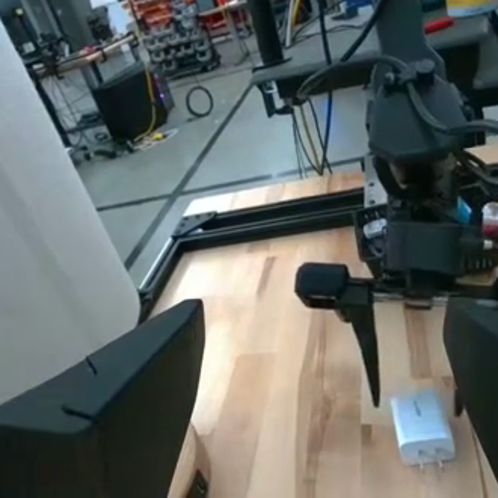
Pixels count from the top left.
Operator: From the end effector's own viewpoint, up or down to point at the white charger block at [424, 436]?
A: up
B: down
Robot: B: down
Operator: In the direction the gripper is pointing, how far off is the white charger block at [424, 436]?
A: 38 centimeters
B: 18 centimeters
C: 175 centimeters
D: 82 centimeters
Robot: B: 18 centimeters
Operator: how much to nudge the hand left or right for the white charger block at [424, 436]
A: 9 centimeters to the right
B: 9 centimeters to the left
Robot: A: 9 centimeters to the right
